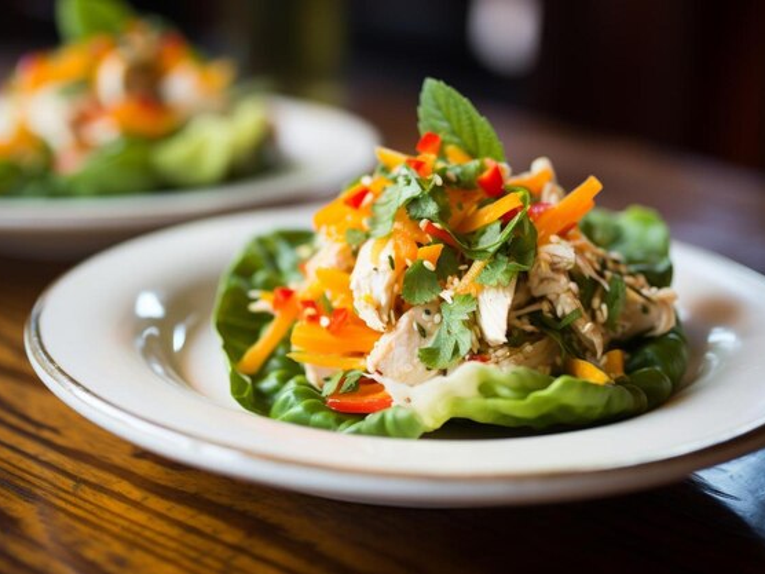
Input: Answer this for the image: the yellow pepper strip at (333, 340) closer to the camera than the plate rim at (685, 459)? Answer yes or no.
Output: no
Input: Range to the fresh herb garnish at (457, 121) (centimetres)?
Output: 59
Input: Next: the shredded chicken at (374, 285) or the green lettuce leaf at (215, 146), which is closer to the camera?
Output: shredded chicken
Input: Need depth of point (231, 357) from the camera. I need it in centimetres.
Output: 60
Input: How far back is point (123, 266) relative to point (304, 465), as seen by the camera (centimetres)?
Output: 19
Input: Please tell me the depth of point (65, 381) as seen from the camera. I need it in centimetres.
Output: 52
